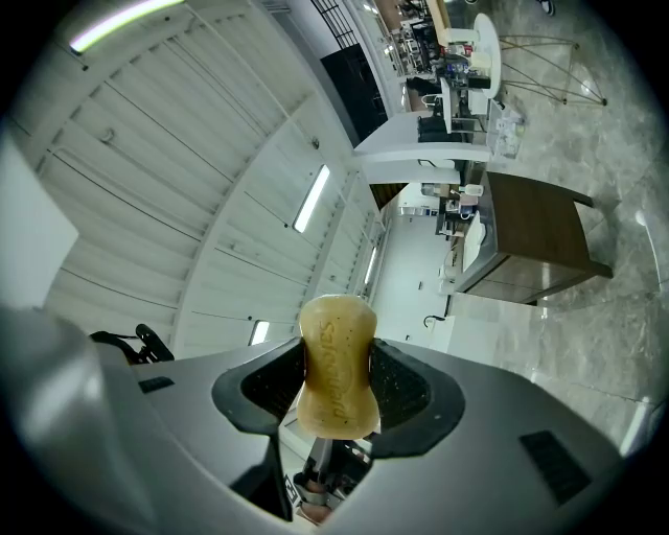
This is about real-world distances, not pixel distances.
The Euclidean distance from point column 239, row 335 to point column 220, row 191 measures 172 cm.
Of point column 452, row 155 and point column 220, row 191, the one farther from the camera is point column 452, row 155.
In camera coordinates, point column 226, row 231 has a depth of 146 cm.
